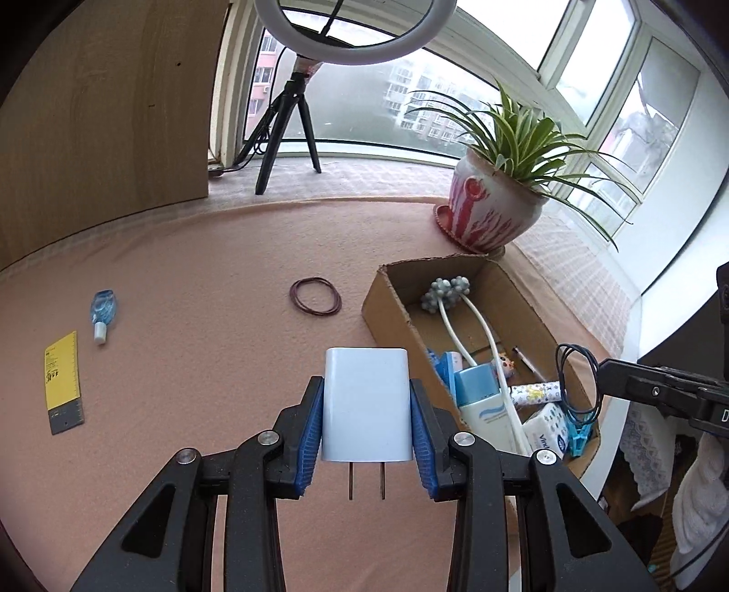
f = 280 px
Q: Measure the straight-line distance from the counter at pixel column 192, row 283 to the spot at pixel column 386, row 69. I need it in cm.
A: Close to 58.5 cm.
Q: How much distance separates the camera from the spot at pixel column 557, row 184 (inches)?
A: Depth: 47.9 in.
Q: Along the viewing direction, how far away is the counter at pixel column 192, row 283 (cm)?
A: It's about 25.1 cm away.
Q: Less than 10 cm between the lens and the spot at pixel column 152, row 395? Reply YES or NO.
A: NO
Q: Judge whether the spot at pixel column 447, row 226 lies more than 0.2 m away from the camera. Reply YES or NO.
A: YES
